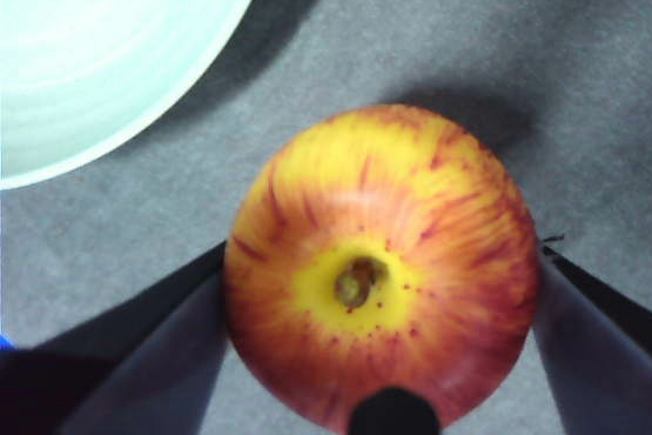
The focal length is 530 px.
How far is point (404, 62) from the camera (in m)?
0.160
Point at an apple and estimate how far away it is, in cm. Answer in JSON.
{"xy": [382, 261], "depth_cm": 10.2}
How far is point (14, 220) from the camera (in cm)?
17.5
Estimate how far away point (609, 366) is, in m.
0.092
